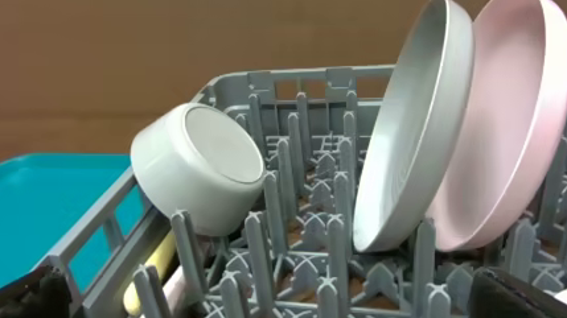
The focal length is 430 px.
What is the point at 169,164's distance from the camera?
31.4 cm

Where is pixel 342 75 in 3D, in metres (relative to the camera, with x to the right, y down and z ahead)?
(0.068, -0.096, 0.489)

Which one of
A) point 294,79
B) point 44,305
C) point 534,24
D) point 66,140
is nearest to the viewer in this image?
point 44,305

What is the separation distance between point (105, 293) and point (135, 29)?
46.7cm

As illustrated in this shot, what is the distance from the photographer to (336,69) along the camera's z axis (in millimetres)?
487

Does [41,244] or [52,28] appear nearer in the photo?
[41,244]

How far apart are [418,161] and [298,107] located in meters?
0.30

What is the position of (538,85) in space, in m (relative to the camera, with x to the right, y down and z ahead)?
(0.139, -0.041, 0.236)

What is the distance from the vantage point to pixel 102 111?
731 mm

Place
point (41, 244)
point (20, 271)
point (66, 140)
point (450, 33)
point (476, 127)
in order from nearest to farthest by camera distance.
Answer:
point (450, 33) → point (476, 127) → point (20, 271) → point (41, 244) → point (66, 140)

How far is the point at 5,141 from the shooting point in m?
0.68

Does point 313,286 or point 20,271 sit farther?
point 20,271

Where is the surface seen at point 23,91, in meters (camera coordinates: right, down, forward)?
(-0.474, -0.123, 0.753)

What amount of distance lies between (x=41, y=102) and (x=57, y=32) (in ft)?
0.49

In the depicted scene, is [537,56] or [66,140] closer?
[537,56]

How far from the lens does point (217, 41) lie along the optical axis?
618mm

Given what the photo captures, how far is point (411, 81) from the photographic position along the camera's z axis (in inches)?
13.99

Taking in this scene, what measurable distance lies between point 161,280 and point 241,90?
25.8 cm

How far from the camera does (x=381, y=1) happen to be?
1.777 ft

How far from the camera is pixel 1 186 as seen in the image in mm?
539

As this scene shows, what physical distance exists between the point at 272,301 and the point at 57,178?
37.2 centimetres

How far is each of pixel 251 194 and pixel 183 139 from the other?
0.07 metres

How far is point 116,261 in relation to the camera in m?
0.30
